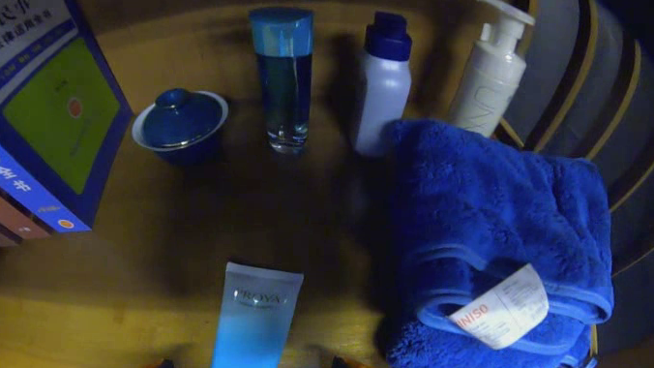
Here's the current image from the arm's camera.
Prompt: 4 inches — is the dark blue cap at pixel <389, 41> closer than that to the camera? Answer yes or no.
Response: no

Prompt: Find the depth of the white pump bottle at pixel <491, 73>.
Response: approximately 7.6 inches

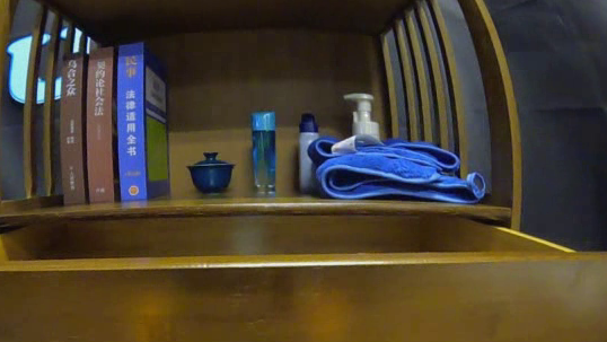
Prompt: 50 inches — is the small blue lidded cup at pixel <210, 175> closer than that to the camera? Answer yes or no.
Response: yes

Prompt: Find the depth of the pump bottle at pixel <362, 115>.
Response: approximately 24.4 inches

